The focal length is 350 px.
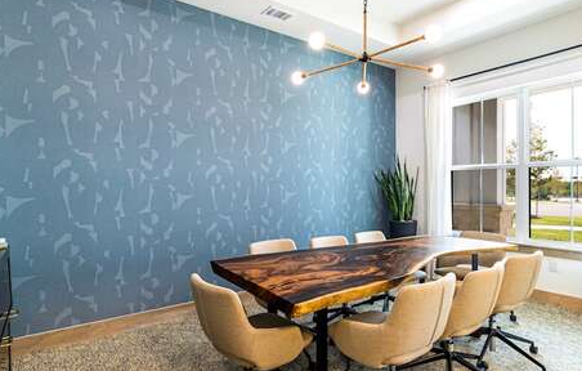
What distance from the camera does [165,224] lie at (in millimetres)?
3381

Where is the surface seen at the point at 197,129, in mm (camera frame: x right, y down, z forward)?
(-951, -569, 3586)

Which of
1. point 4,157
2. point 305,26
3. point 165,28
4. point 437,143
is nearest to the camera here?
point 4,157

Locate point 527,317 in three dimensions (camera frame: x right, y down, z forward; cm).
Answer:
(227, 127, 340)

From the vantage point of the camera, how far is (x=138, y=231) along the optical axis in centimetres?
323

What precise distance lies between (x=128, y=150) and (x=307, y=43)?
8.38ft

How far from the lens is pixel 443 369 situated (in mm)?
2422

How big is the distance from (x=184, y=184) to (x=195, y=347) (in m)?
1.52

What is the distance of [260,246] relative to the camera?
2.93 metres

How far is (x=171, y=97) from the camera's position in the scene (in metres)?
3.43

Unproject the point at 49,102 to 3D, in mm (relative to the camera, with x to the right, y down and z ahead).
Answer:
(-1956, -672, 2843)

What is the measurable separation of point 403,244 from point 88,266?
8.99 feet

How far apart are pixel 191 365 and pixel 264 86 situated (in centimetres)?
292

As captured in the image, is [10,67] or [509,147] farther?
[509,147]

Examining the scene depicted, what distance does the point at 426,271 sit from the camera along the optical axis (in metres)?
3.85

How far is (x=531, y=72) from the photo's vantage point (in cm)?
403

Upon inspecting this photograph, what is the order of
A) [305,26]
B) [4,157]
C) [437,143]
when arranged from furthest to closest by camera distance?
[437,143] > [305,26] > [4,157]

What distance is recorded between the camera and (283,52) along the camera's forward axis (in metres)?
4.25

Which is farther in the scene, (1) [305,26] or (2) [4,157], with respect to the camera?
(1) [305,26]

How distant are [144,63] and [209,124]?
81cm

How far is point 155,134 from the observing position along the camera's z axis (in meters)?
3.33

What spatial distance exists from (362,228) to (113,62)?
363 cm

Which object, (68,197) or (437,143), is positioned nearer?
(68,197)
